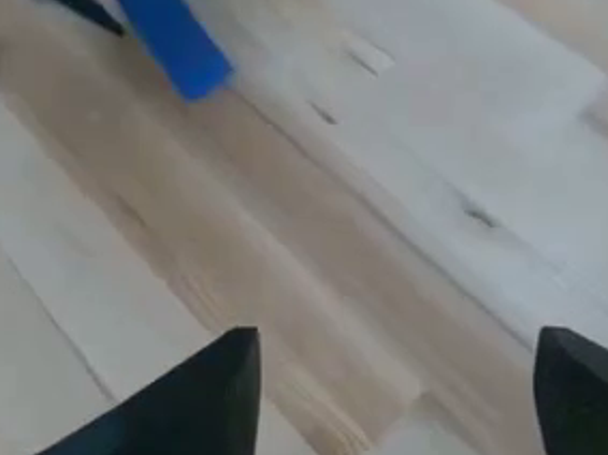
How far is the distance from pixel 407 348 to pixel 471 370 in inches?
0.94

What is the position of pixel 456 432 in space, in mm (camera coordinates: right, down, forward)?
(52, 70, 234)

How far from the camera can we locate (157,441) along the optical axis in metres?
0.069

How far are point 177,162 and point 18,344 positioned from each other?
0.101 metres

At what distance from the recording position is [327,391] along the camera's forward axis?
0.251 metres

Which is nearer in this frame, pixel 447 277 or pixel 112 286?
pixel 447 277

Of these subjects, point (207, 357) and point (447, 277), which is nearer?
point (207, 357)

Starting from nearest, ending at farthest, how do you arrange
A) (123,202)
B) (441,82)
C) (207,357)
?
(207,357) → (441,82) → (123,202)

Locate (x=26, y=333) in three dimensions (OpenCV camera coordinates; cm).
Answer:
(-11.5, 4.4, 29.5)

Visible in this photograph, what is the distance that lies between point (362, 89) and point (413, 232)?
0.066 metres

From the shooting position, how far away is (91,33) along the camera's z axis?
13.22 inches

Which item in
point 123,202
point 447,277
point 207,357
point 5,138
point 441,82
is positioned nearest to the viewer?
point 207,357

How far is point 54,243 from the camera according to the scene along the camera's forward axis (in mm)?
305

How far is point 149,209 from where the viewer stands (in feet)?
0.973

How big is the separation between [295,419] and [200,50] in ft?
0.517

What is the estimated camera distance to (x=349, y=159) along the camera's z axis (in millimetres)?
277

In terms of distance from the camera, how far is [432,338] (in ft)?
0.808

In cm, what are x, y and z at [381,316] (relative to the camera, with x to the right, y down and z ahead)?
(2.9, 3.3, 25.4)

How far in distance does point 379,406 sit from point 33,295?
6.11 inches

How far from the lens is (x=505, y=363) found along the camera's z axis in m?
0.236

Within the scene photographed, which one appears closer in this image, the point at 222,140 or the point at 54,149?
the point at 222,140

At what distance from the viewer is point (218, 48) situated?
303 mm

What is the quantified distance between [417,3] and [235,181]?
10.6 centimetres
